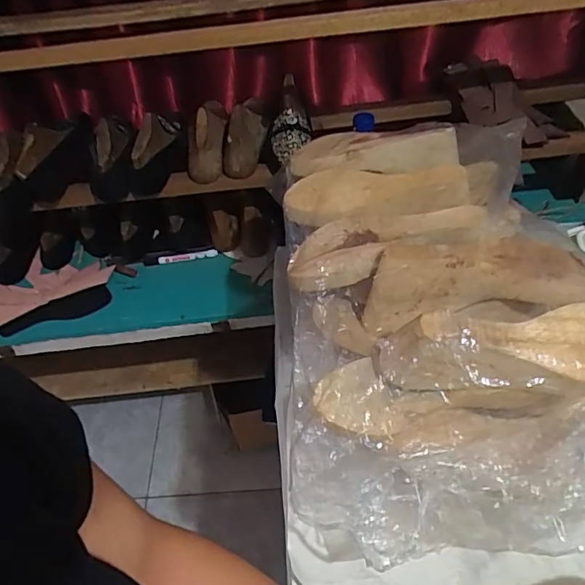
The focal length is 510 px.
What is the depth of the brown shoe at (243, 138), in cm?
92.8
